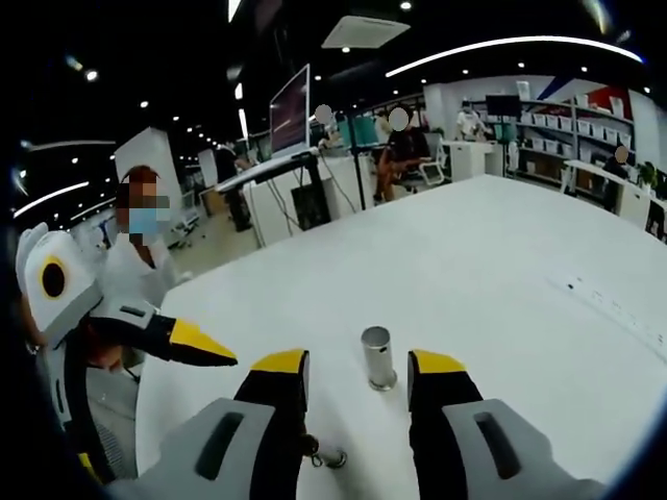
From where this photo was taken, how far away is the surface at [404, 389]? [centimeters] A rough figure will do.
~16 cm.
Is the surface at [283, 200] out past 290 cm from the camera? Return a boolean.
False
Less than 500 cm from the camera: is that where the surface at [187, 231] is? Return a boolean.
True
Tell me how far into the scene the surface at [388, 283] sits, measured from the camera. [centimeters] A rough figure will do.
~29 cm.
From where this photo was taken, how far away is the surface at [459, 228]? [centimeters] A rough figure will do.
~39 cm.
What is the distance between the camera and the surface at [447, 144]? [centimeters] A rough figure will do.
~291 cm.
